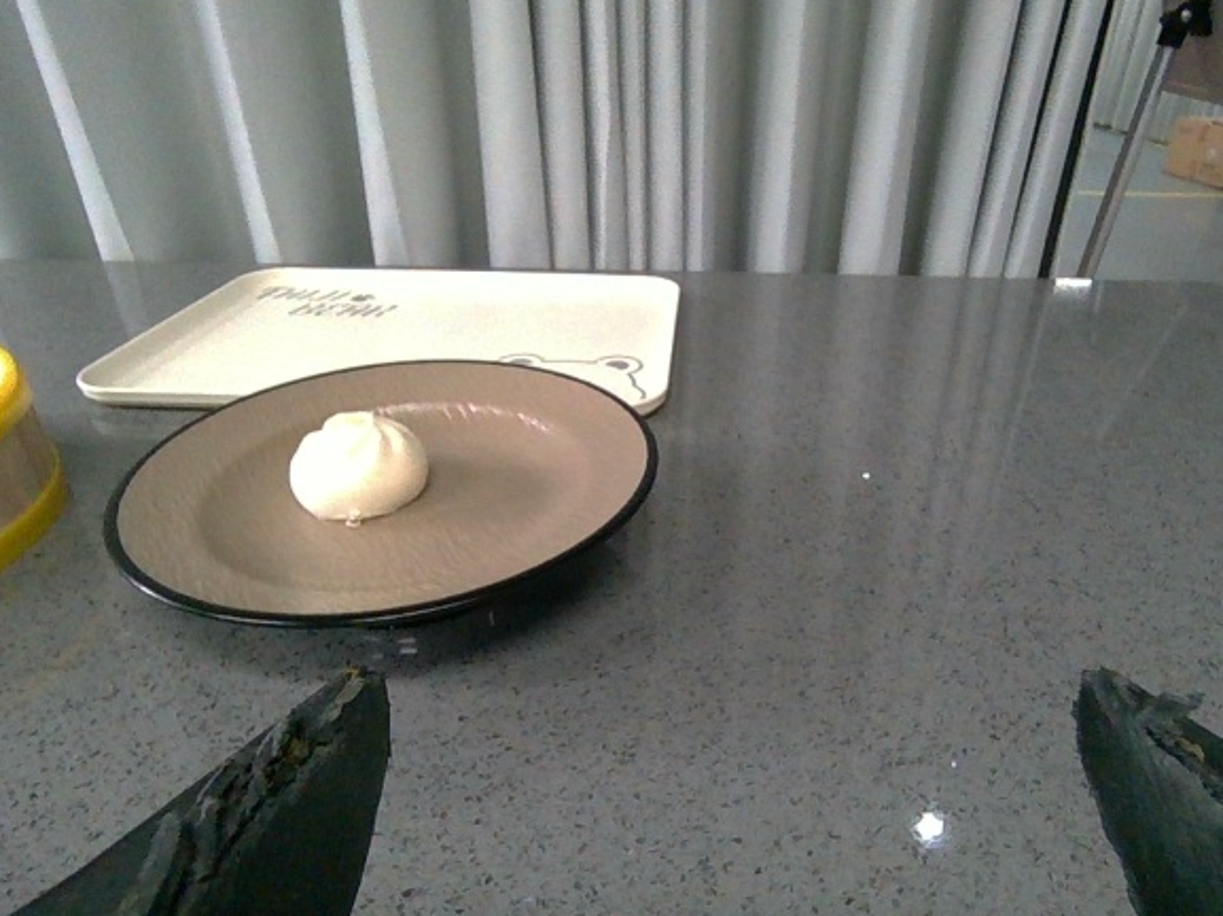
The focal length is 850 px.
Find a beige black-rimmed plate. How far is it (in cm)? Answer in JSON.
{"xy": [541, 461], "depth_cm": 40.9}
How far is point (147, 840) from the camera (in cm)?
6.9
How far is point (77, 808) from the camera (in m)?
0.27
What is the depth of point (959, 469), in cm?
46.0
